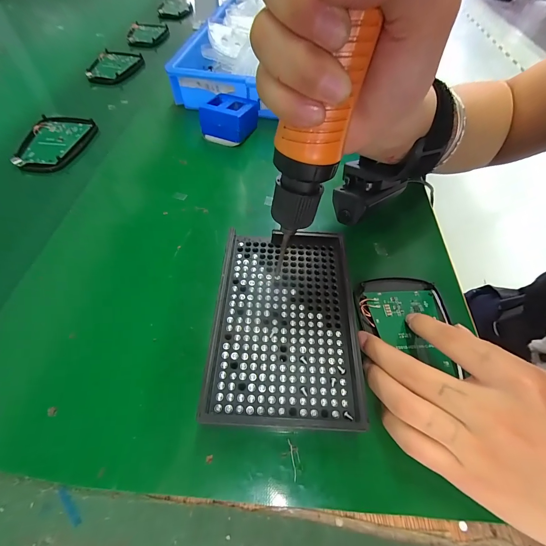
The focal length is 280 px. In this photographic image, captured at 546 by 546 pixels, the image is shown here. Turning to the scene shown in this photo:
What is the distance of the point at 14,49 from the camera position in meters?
0.611

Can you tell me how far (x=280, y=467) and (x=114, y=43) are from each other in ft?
2.241

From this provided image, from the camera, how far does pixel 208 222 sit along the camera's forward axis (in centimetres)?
25.5

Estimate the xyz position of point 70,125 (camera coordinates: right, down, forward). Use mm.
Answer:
(-233, -169, 324)

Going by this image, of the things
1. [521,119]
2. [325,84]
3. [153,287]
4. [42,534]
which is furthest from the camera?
[521,119]

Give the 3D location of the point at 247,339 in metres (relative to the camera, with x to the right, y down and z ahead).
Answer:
(-0.016, 0.043, 0.180)

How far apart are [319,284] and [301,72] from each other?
0.133 metres

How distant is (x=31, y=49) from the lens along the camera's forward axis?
0.613m

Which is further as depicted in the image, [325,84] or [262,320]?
[262,320]

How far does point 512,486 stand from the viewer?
13.0cm

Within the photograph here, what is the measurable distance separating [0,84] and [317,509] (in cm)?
102.7

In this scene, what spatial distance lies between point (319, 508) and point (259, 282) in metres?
0.134

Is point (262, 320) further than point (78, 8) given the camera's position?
No

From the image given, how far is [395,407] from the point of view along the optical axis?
149 mm

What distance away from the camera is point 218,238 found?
24.6 cm

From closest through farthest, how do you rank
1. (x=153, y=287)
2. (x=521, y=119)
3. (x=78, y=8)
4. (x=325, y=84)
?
1. (x=325, y=84)
2. (x=153, y=287)
3. (x=521, y=119)
4. (x=78, y=8)

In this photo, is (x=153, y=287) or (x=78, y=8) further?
(x=78, y=8)

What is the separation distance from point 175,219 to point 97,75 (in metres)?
0.327

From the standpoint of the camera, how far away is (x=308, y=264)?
0.705ft

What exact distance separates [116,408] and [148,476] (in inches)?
1.75

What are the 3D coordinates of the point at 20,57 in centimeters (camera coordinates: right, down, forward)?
(-56.3, -48.0, 62.7)

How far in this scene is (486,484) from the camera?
0.444 ft

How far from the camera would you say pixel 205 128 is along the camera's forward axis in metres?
0.317
